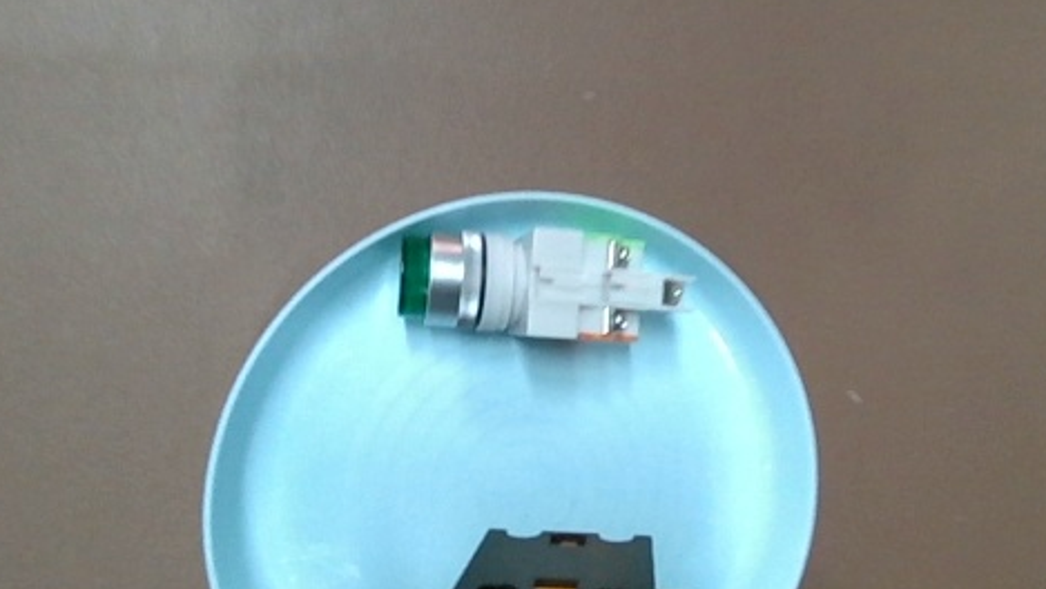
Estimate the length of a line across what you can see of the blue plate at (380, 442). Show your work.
Actual size ≈ 18.0 cm
Opposite edges: (208, 479), (807, 414)
Apparent size = sqrt((807 - 208)^2 + (479 - 414)^2) = 603 px
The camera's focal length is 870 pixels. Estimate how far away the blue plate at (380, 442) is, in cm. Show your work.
Distance from the camera = focal length * actual size / apparent size = 870 * 18.0 / 603 = 26.0 cm
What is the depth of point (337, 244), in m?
0.256
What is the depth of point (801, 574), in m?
0.285
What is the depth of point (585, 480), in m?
0.279
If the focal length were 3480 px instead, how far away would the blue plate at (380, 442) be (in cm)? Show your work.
Distance from the camera = focal length * actual size / apparent size = 3480 * 18.0 / 603 = 103.9 cm
